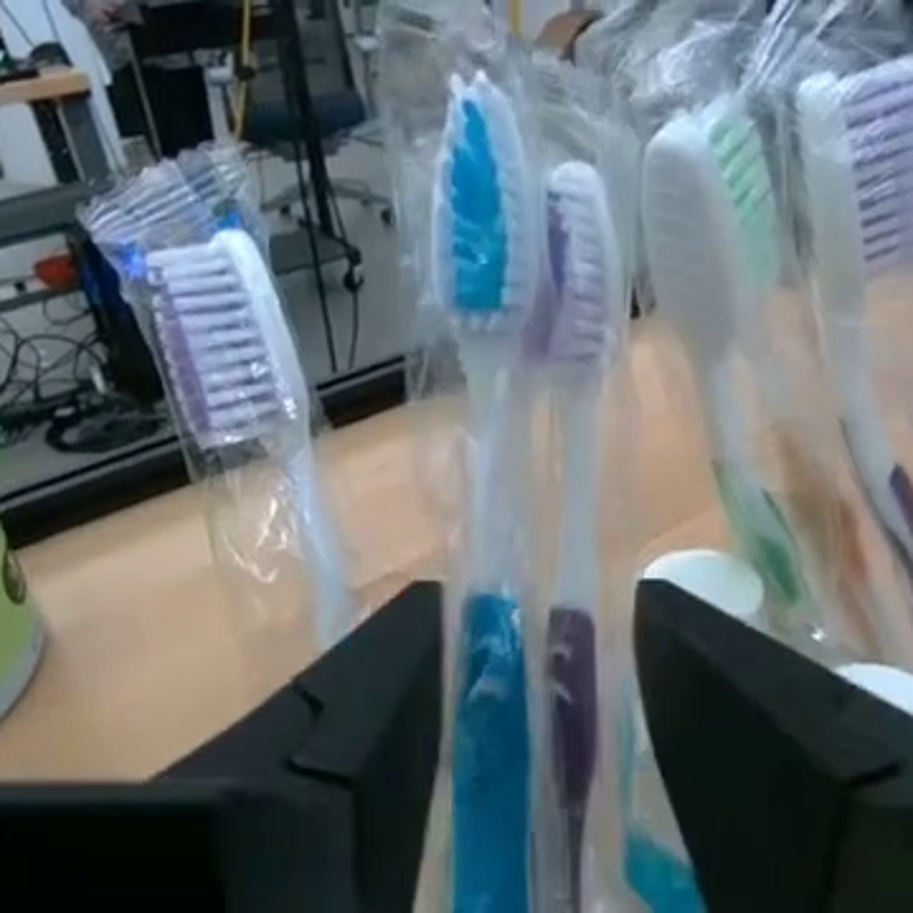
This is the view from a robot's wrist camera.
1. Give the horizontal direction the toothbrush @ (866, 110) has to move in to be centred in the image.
Left.
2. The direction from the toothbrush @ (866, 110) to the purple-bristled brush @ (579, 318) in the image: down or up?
Down.
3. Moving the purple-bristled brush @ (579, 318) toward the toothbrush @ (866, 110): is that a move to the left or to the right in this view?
Right.
